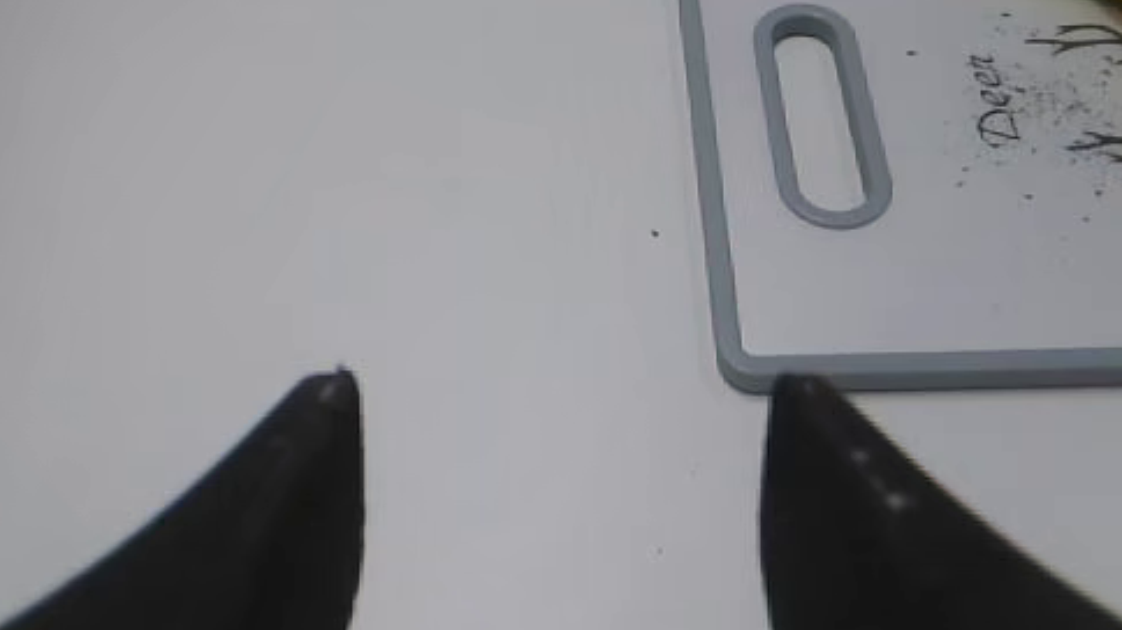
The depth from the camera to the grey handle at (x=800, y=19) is 18.5 in.
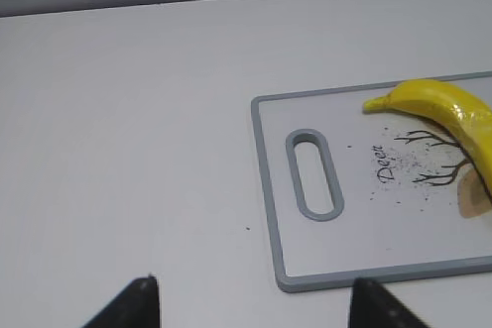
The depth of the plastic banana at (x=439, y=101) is 18.1 in.
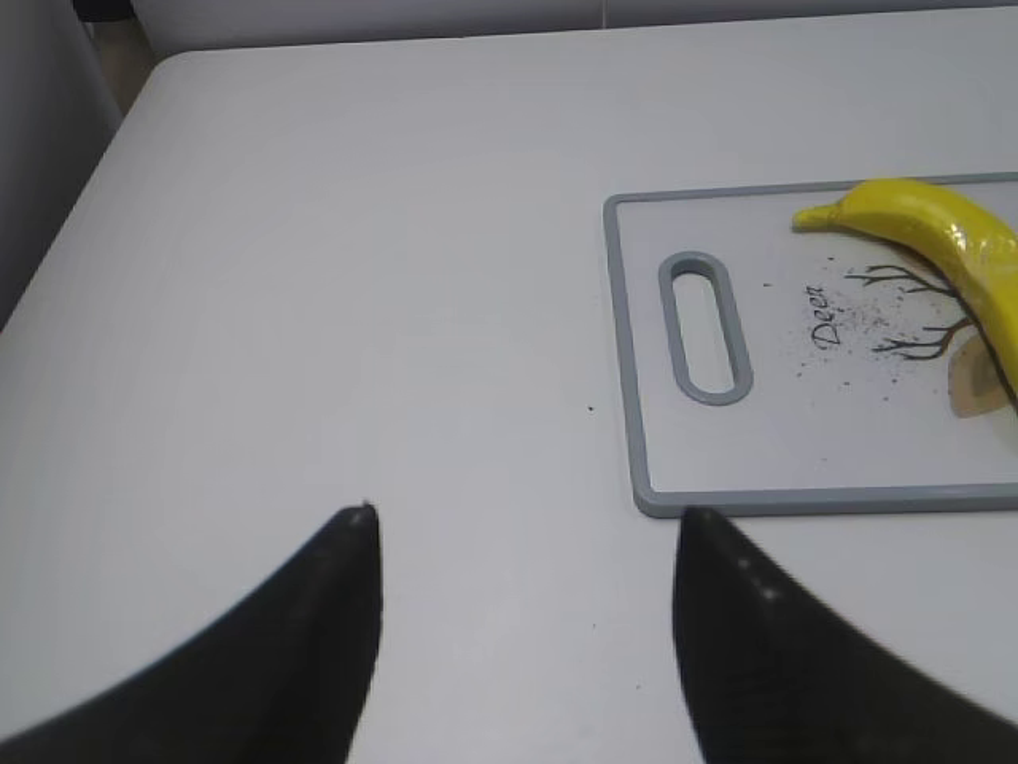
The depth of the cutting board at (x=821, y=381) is 16.1 in.
